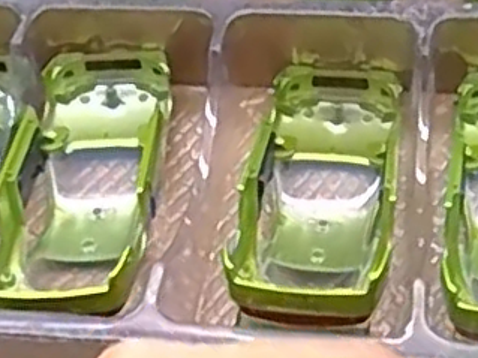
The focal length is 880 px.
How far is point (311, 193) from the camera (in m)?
0.31
